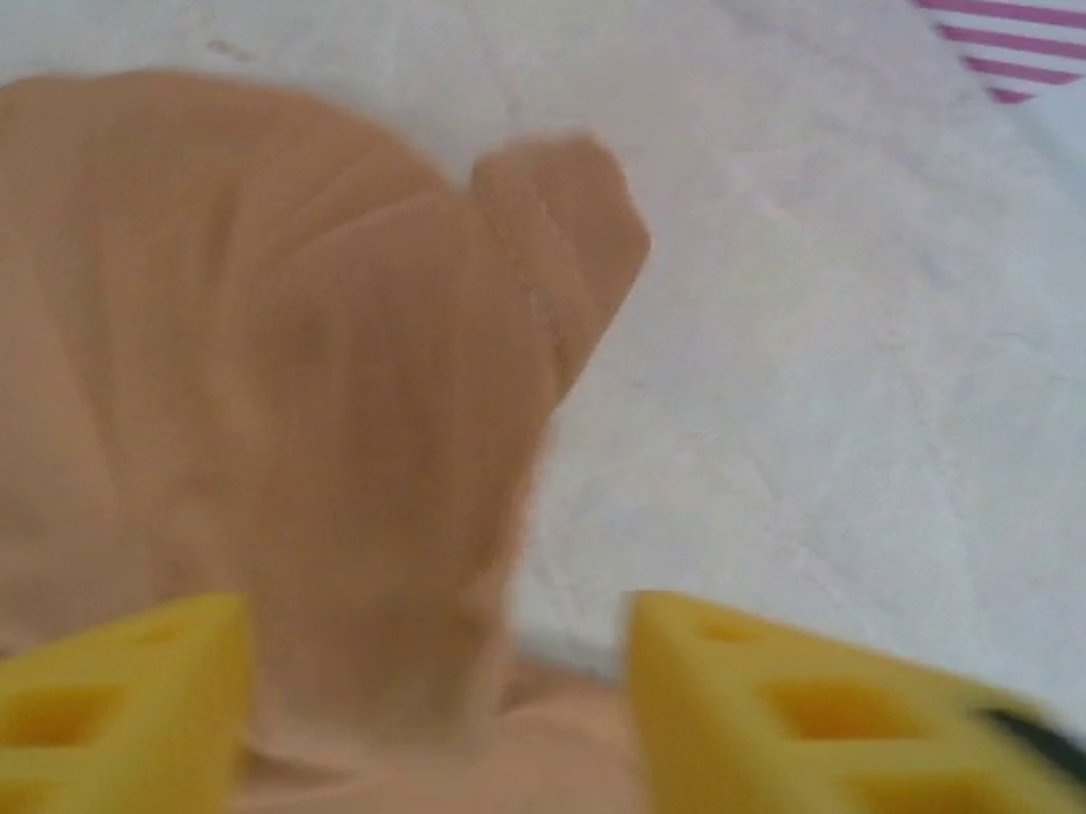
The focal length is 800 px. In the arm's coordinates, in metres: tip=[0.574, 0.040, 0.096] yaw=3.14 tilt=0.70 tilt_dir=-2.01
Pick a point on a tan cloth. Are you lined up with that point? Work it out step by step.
Tan cloth: at (145, 340)
Going straight down, the gripper lands at: (318, 569)
Error right in the picture: about -0.034 m
Error up in the picture: about 0.043 m
Picture right, in the arm's axes = (cos(yaw), sin(yaw)) = (cos(3.14), sin(3.14)) = (-1.000, 0.002)
Picture up, in the arm's axes = (-sin(yaw), cos(yaw)) = (-0.002, -1.000)
Move = error right * picture right + error up * picture up = -0.034 * (-1.000, 0.002) + 0.043 * (-0.002, -1.000) = (0.034, -0.043) m
Goal = tip + move = (0.574, 0.040) + (0.034, -0.043) = (0.608, -0.003) m
Length of the move = sqrt(0.034^2 + (-0.043)^2) = 0.055 m
Lined up (within 0.02 m)? 0.055 >= 0.02, so no
